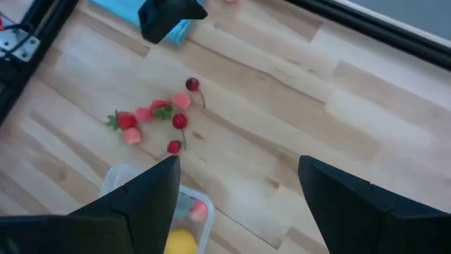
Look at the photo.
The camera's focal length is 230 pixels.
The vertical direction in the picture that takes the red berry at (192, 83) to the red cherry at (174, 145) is down.
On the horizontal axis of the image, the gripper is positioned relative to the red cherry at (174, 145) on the right.
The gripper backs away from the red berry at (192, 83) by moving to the right.
